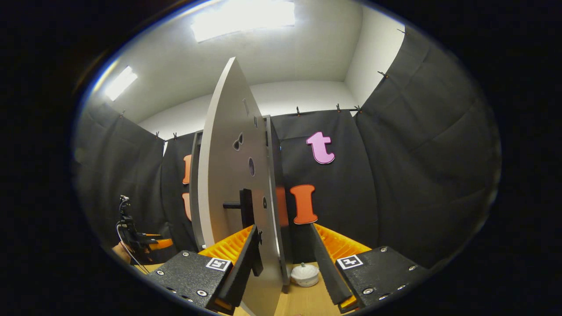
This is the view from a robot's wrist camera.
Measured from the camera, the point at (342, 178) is thirty-one inches away.
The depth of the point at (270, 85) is sixty-five inches.
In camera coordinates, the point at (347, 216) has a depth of twenty-eight inches.
